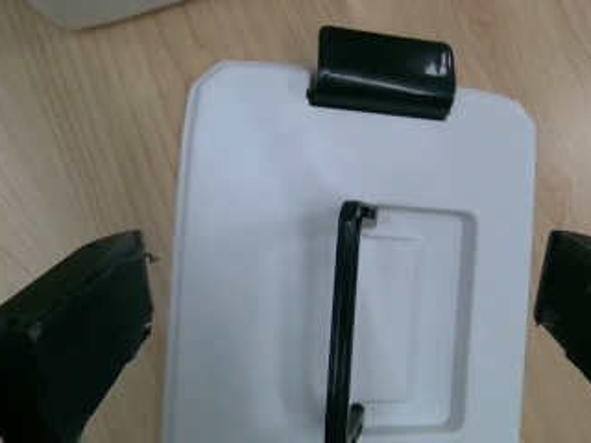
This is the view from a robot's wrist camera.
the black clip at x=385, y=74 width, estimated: 3.4 cm.
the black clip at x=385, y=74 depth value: 18.4 cm.
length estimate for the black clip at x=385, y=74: 6.7 cm.
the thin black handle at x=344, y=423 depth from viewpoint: 15.1 cm.
